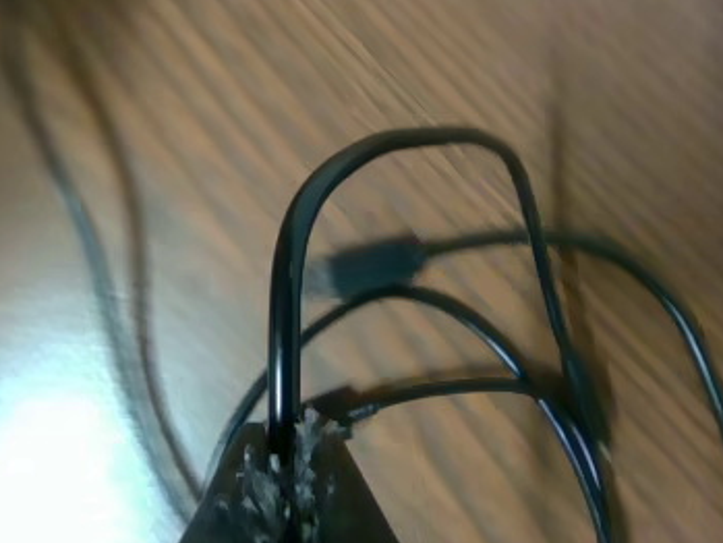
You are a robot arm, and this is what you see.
Q: How far from the camera would you say the spot at (52, 498) is (cm)? Answer in JSON.
A: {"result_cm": 22.7}
Q: distance from camera to the spot at (581, 34) (cm)? Answer in JSON.
A: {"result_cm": 23.4}
Q: From the camera, how far is the spot at (547, 330) (cm)? Answer in JSON.
A: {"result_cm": 23.1}
Q: What depth does the camera see the spot at (201, 154) at (cm)? Answer in JSON.
A: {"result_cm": 23.1}
